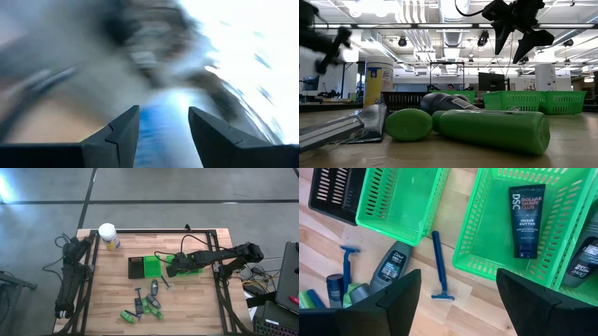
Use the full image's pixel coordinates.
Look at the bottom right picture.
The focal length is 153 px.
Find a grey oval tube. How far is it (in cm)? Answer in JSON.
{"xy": [390, 269], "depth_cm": 24.8}
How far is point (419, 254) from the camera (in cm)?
27.0
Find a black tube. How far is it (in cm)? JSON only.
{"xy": [527, 219], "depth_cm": 19.8}
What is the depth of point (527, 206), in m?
0.203
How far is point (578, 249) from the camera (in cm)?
17.1
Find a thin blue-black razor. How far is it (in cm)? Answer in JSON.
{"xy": [438, 265], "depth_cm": 25.3}
